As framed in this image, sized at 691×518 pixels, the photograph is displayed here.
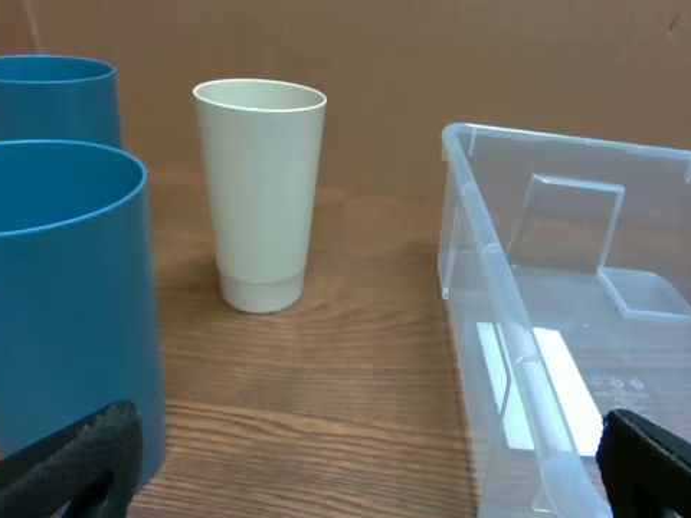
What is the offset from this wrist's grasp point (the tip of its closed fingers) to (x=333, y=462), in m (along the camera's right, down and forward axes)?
(-0.012, 0.085, 0.177)

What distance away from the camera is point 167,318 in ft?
1.22

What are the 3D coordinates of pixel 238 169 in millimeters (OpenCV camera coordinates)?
(-69, -59, 310)

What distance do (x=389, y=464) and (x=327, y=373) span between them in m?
0.08

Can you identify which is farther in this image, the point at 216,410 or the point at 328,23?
the point at 328,23

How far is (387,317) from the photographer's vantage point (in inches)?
15.42

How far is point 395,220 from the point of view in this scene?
0.55 meters

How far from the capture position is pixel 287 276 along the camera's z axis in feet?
1.23

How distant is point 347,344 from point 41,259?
236mm

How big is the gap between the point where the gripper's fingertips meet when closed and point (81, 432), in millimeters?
51

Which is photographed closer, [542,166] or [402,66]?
[542,166]

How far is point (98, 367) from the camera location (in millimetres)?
193

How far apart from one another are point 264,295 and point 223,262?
0.132 feet

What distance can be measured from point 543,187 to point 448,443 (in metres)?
0.25

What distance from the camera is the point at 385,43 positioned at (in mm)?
526

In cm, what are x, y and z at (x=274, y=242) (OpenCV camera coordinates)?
(-5.2, -1.2, 34.7)

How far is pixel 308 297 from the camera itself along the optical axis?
0.41 m

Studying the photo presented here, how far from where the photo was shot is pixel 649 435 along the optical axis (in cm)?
7.7

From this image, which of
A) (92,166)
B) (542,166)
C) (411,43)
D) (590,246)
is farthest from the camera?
(411,43)

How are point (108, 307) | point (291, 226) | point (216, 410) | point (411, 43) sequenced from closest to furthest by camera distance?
point (108, 307) < point (216, 410) < point (291, 226) < point (411, 43)

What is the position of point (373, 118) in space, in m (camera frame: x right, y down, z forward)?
(0.035, -0.172, 0.572)

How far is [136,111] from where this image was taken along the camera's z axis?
1.974 feet

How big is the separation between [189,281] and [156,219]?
0.420ft

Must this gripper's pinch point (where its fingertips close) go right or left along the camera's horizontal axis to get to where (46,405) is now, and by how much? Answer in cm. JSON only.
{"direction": "left", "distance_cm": 12.2}

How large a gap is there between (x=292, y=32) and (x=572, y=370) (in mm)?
453

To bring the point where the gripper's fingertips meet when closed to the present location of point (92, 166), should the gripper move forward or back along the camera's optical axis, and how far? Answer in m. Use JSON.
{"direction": "forward", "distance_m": 0.125}
